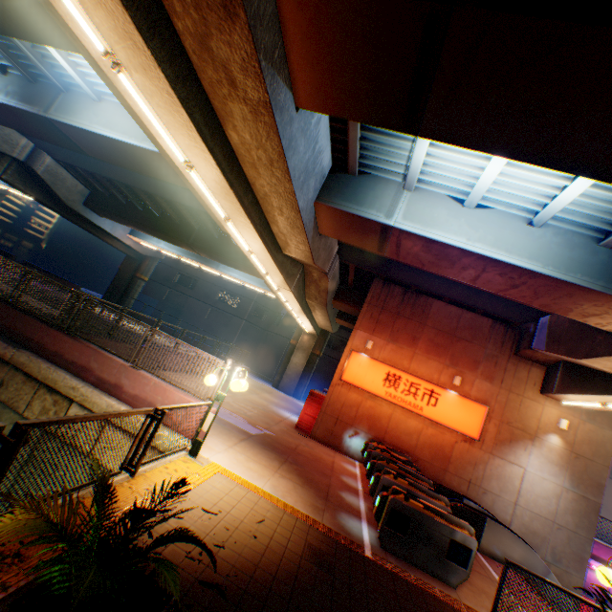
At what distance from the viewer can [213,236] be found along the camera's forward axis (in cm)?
2264

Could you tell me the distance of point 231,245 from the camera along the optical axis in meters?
22.2

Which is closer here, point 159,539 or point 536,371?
point 159,539

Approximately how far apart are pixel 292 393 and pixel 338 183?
2262cm

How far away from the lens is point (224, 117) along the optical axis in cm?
623

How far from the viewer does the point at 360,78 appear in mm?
5172

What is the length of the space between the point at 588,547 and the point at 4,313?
76.4 ft

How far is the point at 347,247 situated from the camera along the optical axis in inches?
682

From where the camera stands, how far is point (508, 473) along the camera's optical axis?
531 inches

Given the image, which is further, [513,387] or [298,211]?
[513,387]

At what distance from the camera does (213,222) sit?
2086 centimetres

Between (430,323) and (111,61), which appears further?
(430,323)

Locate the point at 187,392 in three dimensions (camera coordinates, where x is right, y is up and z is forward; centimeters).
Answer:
(-318, -233, 824)

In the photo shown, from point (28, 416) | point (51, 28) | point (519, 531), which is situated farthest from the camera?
point (519, 531)

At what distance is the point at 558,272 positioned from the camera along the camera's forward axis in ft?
26.3

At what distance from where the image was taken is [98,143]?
12.3 metres

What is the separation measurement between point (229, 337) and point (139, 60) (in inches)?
1556

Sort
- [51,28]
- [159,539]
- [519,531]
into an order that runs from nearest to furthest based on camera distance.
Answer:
1. [159,539]
2. [51,28]
3. [519,531]

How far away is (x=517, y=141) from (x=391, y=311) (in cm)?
1141

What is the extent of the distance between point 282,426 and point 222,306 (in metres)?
32.1

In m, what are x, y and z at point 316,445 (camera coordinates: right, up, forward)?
(0.45, -6.22, 13.69)

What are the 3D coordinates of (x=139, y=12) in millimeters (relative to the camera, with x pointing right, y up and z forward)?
(-2292, 4026, 4203)

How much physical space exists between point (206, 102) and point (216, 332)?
39441 millimetres
